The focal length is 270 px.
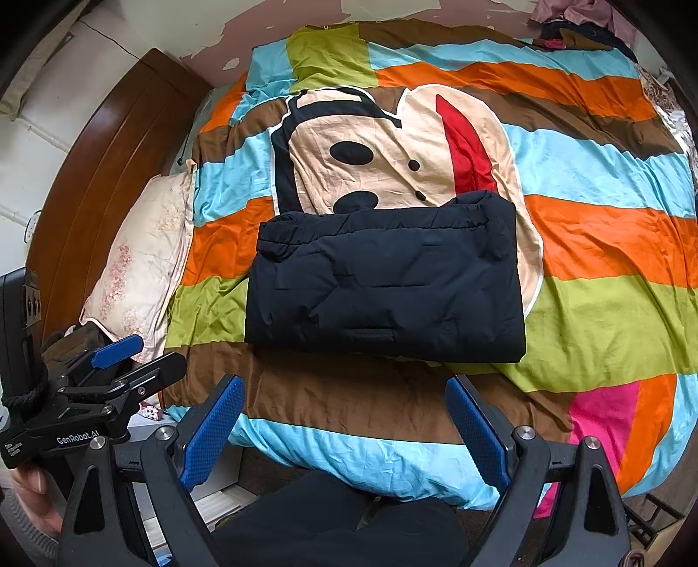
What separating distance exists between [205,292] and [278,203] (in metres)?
0.328

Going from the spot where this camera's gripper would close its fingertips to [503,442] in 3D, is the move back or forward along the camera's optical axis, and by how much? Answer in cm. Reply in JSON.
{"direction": "back", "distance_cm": 5.6}

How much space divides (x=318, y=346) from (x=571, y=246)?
1.787 feet

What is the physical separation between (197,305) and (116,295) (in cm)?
28.2

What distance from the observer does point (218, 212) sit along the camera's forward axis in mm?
698

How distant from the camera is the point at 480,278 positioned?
1.246ft

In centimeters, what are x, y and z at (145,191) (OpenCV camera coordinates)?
(-79.0, -44.4, 77.5)

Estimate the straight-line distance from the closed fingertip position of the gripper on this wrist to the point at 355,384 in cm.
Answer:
39.8

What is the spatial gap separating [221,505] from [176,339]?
0.834 meters

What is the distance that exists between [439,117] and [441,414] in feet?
2.139

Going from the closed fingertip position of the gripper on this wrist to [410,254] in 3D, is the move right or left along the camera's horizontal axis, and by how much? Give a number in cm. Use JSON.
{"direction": "right", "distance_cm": 10.1}

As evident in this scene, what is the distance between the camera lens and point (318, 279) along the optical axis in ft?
1.487

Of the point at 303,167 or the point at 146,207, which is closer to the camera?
the point at 303,167

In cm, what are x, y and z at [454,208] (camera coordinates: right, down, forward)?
(19.5, -16.8, 42.9)

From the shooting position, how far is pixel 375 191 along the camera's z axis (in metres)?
0.564

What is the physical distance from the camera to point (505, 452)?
0.070 metres

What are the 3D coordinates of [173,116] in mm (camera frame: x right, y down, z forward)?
(-810, -883, 836)

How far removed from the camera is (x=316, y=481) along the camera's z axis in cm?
44.2

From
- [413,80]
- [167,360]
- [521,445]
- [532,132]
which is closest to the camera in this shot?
[521,445]

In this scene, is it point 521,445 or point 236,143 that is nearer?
point 521,445

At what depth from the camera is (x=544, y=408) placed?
0.374 m

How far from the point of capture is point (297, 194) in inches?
24.26

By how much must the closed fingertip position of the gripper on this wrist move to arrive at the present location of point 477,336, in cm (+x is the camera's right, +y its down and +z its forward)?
(19.9, 1.4, 23.9)

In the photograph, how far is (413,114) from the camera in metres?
0.524

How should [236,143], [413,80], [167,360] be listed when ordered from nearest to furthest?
[167,360]
[413,80]
[236,143]

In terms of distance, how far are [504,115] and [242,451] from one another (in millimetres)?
1595

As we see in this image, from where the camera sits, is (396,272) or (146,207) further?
(146,207)
